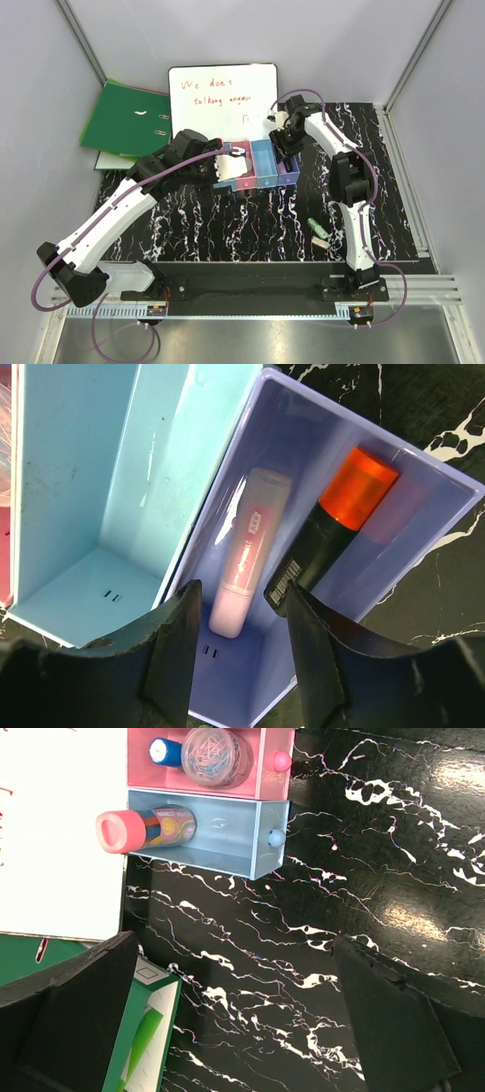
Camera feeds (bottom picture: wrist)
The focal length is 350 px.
how wide would u say the blue-capped small tube at (x=164, y=751) is
I need it in centimetres. Just the number.
3.3
depth from camera for the pink-capped cylinder at (x=145, y=829)
I need it in centimetres. Just the number.
35.1
What's the z-distance of the blue-capped small tube at (x=164, y=751) from the camera, in centimetres? Just the number.
35.7
